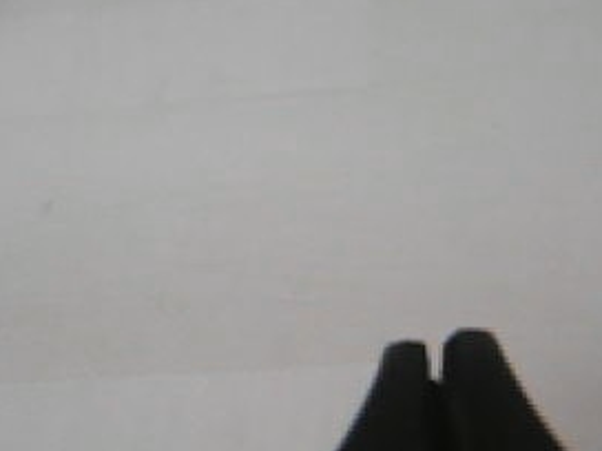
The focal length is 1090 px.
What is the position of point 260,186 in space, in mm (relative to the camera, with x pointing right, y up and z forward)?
(-11, 11, 306)

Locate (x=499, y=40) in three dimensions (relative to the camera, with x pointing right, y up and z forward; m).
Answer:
(0.055, 0.051, 0.297)

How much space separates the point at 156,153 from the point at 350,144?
5.5 centimetres

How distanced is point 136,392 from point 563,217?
4.86 inches

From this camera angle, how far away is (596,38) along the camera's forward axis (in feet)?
0.955

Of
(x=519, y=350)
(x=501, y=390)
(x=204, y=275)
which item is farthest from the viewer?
(x=204, y=275)

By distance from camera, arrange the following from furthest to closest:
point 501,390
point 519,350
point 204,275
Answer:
point 204,275, point 519,350, point 501,390

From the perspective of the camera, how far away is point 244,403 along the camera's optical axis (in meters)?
0.299

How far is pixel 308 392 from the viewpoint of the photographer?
11.65 inches

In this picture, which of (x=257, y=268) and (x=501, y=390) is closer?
(x=501, y=390)

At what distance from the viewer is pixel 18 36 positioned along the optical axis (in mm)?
327

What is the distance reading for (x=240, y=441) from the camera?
0.977 ft

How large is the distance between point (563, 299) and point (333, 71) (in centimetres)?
9.0

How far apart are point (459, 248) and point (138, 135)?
9.7 cm

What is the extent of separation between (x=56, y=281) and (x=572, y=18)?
160mm

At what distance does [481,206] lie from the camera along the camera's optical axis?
292 millimetres

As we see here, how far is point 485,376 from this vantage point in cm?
10.3

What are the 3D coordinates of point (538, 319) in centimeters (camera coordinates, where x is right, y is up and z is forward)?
(6.2, -2.5, 28.5)

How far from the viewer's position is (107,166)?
1.037ft

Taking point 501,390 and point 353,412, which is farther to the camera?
point 353,412

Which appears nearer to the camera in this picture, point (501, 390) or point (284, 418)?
point (501, 390)

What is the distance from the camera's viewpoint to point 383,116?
0.989ft

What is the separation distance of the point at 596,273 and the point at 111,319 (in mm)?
132
